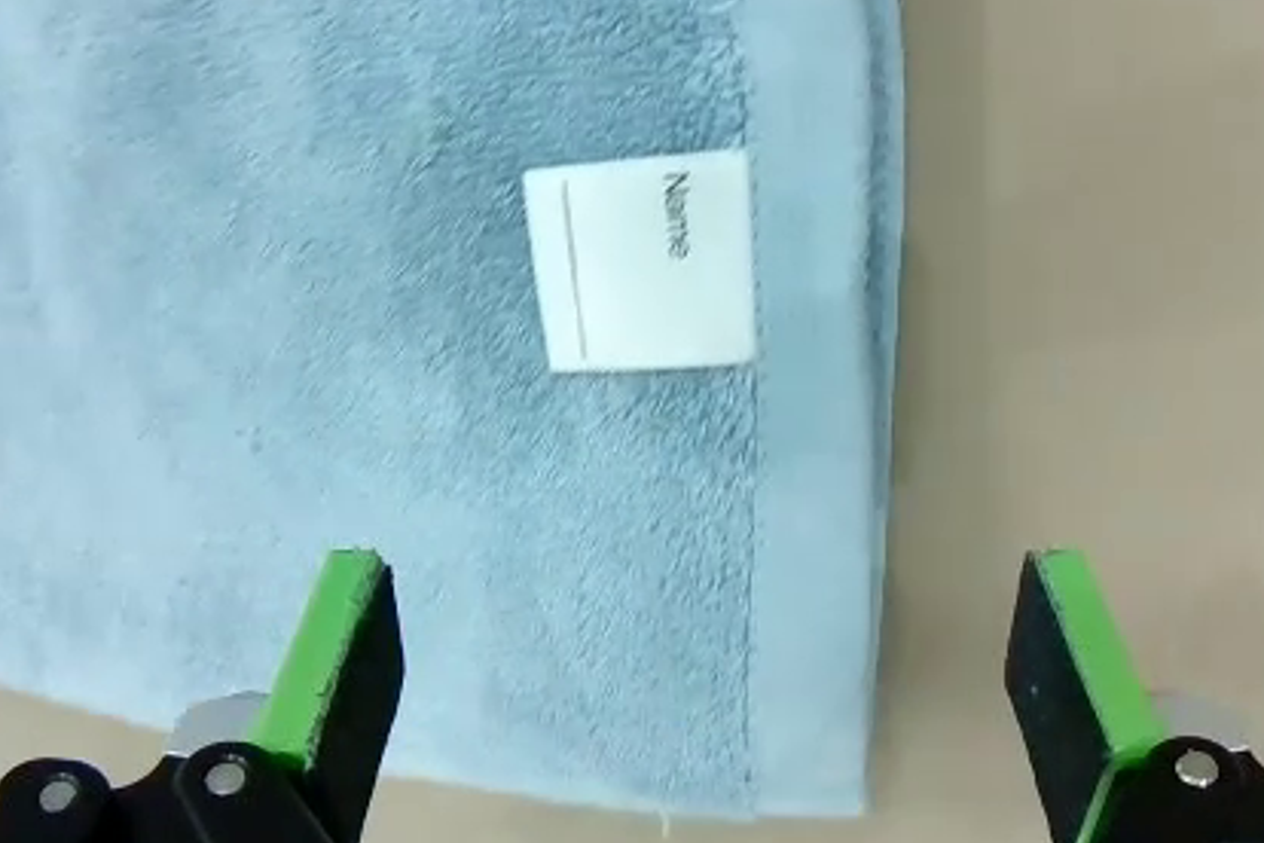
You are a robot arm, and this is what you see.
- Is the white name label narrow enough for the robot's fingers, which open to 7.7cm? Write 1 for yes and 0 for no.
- 1
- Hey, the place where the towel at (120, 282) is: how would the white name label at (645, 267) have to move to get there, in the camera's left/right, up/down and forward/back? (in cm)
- left 9.6cm, down 0.3cm, forward 1.7cm
